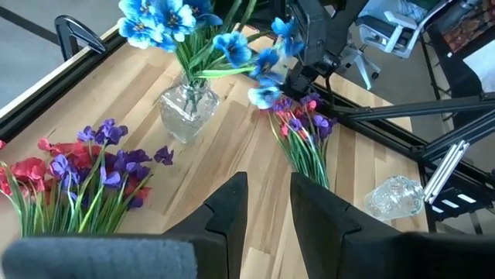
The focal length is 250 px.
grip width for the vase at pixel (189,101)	72 millimetres
